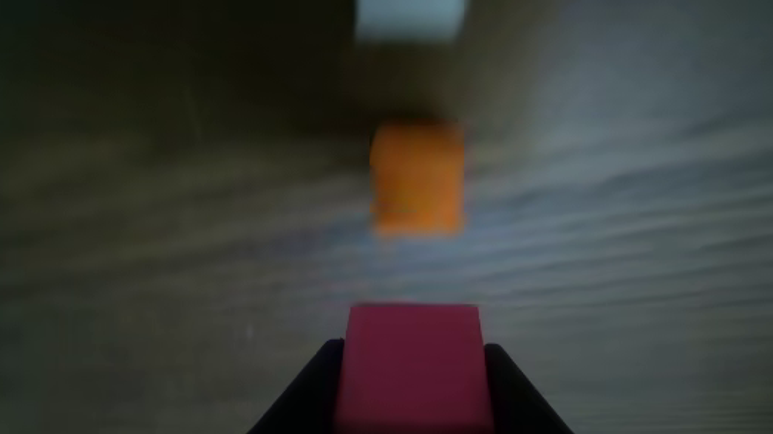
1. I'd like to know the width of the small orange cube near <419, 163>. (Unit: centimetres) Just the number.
2.5
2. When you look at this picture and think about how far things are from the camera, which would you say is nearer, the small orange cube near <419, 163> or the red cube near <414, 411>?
red cube
